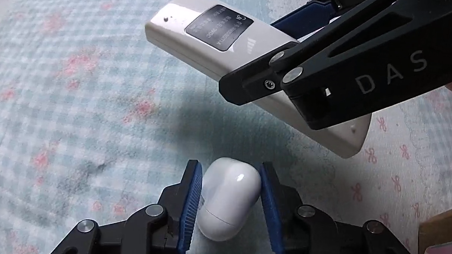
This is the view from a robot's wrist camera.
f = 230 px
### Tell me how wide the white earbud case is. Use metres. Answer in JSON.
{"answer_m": 0.024}

